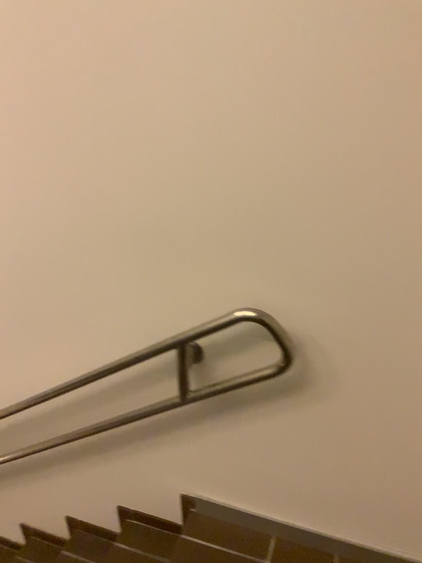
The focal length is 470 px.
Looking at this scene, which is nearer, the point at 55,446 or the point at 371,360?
the point at 371,360

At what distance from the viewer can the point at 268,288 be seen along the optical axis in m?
1.16

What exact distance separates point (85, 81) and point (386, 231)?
2.46 feet

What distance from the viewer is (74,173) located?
1199 millimetres

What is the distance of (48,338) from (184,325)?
1.70ft

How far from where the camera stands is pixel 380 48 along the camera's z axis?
85cm

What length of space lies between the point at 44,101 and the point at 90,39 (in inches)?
7.9

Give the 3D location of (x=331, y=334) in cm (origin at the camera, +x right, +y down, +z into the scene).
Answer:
(30, 15, 115)

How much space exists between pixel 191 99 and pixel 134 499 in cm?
149

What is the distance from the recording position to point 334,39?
865 mm

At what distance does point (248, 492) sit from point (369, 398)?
0.60 m

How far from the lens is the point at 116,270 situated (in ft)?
4.27

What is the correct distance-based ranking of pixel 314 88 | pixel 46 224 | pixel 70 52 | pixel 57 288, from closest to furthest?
pixel 314 88 → pixel 70 52 → pixel 46 224 → pixel 57 288

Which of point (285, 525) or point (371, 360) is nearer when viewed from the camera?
point (371, 360)

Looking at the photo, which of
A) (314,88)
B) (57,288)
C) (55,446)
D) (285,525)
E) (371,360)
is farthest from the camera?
(55,446)

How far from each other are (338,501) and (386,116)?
111 cm

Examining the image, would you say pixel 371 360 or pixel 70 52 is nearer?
pixel 70 52

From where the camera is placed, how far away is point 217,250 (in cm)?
116

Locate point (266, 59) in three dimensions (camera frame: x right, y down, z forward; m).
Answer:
(0.11, -0.42, 0.92)

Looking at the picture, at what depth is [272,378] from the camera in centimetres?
128

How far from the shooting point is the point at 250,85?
3.12 ft

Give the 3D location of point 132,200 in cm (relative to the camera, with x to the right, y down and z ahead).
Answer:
(-20, -19, 118)

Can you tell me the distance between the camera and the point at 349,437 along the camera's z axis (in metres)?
1.29
